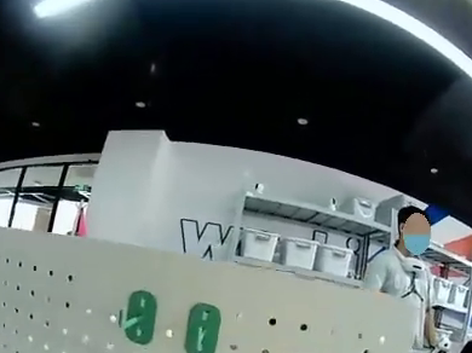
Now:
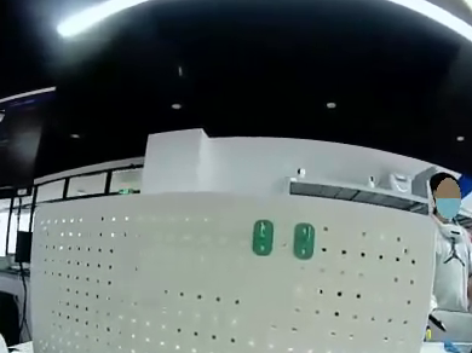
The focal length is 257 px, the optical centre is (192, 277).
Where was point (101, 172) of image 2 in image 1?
[58, 164]
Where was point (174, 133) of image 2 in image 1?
[135, 132]
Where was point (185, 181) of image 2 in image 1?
[138, 184]
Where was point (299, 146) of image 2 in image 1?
[262, 160]
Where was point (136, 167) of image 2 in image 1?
[92, 163]
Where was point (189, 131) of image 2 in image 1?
[150, 132]
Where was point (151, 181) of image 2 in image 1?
[105, 181]
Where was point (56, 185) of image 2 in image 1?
[13, 172]
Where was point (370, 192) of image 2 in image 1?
[330, 215]
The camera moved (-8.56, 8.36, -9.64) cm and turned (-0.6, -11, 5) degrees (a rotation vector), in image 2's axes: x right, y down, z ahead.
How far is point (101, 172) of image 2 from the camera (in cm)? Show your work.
In image 1: (58, 164)
Lens distortion: too large to triangulate
Depth ≈ 403.6 cm
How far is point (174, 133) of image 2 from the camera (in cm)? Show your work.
In image 1: (135, 132)
Lens distortion: too large to triangulate
Depth ≈ 280.5 cm
